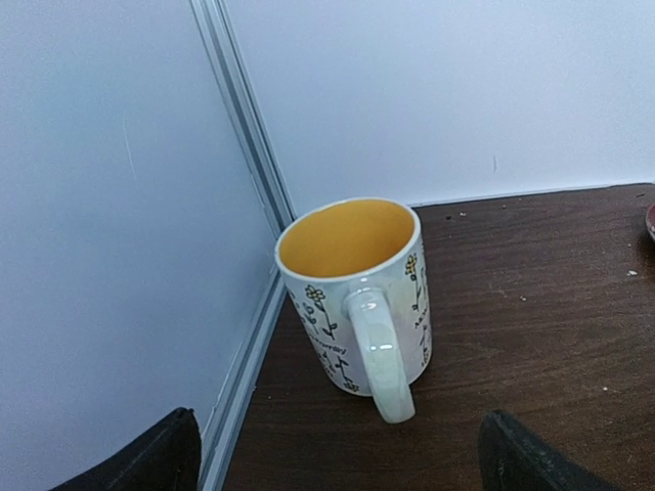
**Question:** From the tips of the fingers, how far is it to the mug at pixel (351, 260), in centimeters? A rough figure will do. Number only.
**Answer:** 16

